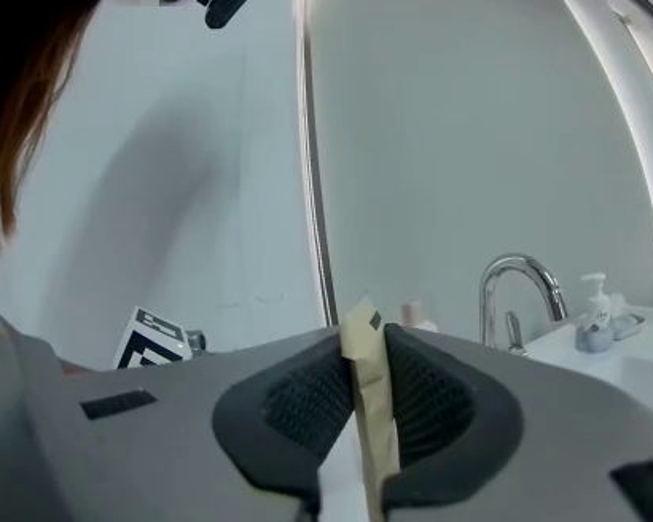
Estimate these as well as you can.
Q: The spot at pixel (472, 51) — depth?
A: Its depth is about 53.2cm.
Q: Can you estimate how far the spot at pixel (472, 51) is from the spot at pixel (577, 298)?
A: Approximately 95.7cm.
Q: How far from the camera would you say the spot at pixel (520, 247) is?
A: Roughly 56.6cm.
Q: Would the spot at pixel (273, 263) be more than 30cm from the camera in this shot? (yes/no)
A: Yes
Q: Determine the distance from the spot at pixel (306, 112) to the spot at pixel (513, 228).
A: ~67.9cm
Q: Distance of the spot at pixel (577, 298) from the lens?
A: Around 56.4cm.
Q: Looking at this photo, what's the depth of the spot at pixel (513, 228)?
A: That's 56.4cm.
